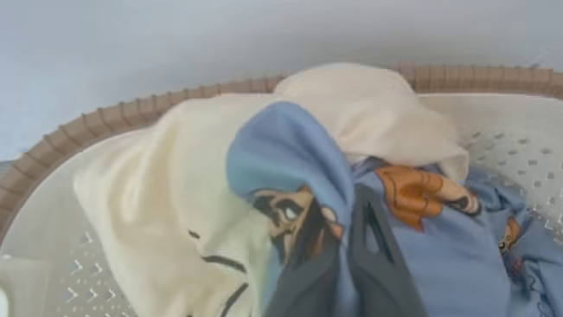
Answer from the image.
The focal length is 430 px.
What distance is the spot at pixel (555, 44) from the camera at (metres)? Round it. Format: JSON -> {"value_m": 0.18}
Can you tell how far the spot at pixel (75, 56) is from the camera (metres)? Round it. Format: JSON -> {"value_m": 0.16}
What's the depth of the spot at pixel (329, 3) in this frame (metres)? Round it. Format: JSON -> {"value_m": 0.14}
Now find how far the spot at pixel (313, 41) is from the spot at pixel (75, 56). (Unit: metres) Round it. Format: JSON -> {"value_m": 0.09}
